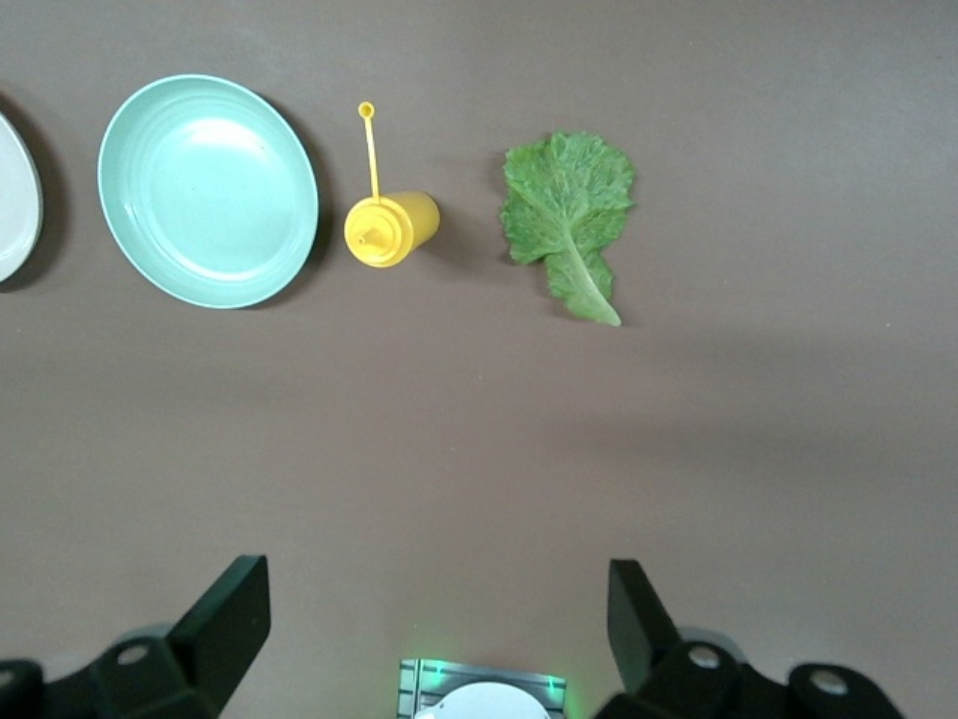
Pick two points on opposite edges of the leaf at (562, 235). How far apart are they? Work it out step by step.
Real span ~ 14.0 cm
Endpoints: (556, 296), (574, 133)
Span in pixels = sqrt((574 - 556)**2 + (296 - 133)**2) = 164 px
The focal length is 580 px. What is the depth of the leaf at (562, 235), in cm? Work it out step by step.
Distance = focal length * real span / span in pixels = 580 * 14.0 / 164 = 49.5 cm
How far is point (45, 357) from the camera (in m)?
0.592
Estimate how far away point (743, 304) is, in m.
0.530
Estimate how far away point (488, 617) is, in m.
0.654
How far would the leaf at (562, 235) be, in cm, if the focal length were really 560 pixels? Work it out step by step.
Distance = focal length * real span / span in pixels = 560 * 14.0 / 164 = 47.8 cm
